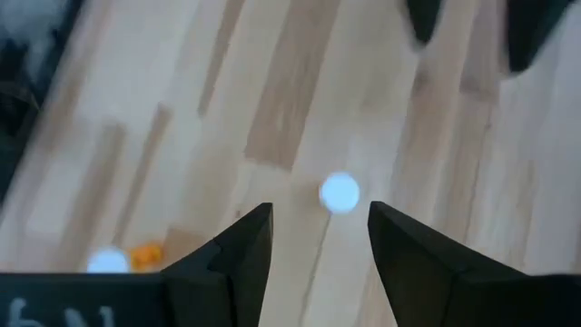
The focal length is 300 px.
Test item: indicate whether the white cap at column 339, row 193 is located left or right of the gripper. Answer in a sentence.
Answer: Aligning the TCP with the white cap at column 339, row 193 requires a shift to the right.
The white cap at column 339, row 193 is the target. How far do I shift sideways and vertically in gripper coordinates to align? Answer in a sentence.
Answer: To line the gripper up with the white cap at column 339, row 193 in its own frame, it should move 2.0 cm right and 3.3 cm down.
